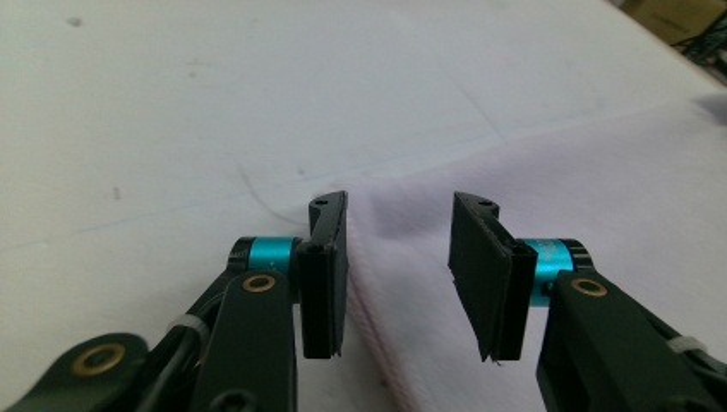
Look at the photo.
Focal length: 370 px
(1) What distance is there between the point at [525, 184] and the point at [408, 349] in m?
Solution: 0.114 m
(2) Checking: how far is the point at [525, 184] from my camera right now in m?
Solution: 0.193 m
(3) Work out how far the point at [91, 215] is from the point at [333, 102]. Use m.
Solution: 0.114 m
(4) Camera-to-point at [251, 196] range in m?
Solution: 0.141 m
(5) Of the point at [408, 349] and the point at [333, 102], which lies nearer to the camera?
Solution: The point at [408, 349]
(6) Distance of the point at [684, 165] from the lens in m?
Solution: 0.257 m
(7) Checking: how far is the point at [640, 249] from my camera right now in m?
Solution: 0.189 m
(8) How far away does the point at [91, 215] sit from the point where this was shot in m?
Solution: 0.120 m
